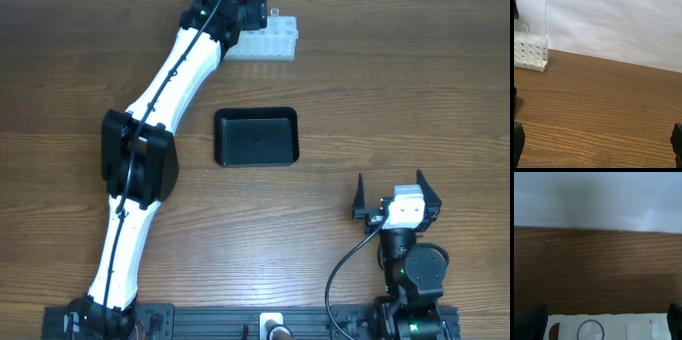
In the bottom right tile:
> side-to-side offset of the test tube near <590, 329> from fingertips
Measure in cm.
2.6 to the left
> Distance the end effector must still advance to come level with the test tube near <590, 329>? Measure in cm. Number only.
6.5
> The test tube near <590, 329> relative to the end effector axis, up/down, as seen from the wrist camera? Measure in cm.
10.4 down
